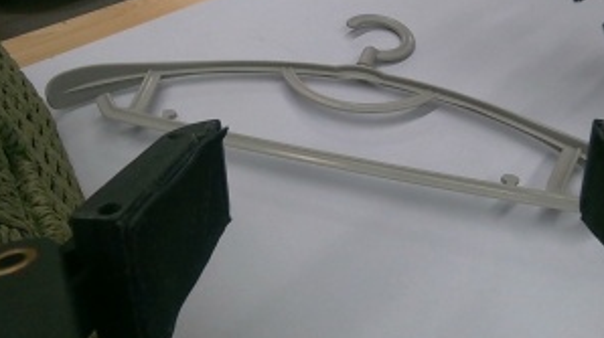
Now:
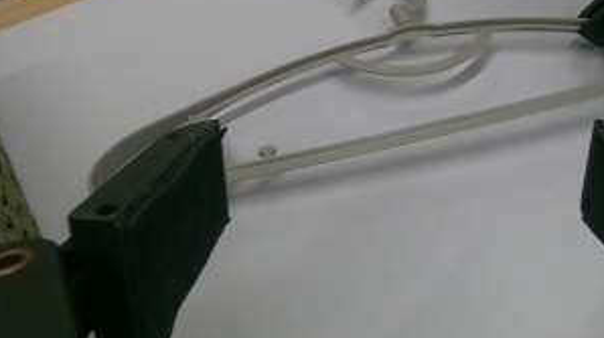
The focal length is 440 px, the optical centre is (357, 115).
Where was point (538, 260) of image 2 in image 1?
[578, 294]
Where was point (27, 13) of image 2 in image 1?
[87, 35]
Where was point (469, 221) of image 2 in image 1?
[509, 252]
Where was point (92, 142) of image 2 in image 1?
hidden
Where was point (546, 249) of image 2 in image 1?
[585, 284]
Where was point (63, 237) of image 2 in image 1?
hidden
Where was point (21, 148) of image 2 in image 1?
[84, 162]
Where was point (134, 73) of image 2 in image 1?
[188, 96]
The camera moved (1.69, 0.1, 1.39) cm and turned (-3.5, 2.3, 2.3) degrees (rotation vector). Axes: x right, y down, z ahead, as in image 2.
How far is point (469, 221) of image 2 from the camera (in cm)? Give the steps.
Match in image 1: (509, 252)
Lens distortion: small
With the camera's turn undone = (509, 252) rotated by (3.5, -2.3, -2.3) degrees = (492, 216)
Shift in x = 492 - 469 = 23 px
Pixels from centre = 492 - 357 = 135 px
Depth = (focal length × move right - pixels from centre × move ahead) / shift = (440 × 1.69 - 135 × 1.39) / 23 = (743.6 - 187.65) / 23 = 555.95 / 23 = 24.2 cm
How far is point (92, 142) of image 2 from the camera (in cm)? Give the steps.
Match in image 1: hidden, so can't triangulate
Estimated depth ≈ 27.1 cm
